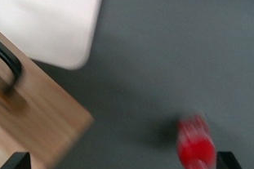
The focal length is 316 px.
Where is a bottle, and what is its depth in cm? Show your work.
Pixel: (195, 154)
Edges: (180, 163), (215, 151)
Size in pixels = sqrt((215 - 180)**2 + (163 - 151)**2) = 37 px
Physical size ~ 5.0 cm
Distance = focal length * physical size / size in pixels = 316 * 5.0 / 37 = 42.7 cm
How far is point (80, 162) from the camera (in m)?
0.589
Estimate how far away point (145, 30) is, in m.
0.541
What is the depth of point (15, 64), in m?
0.293
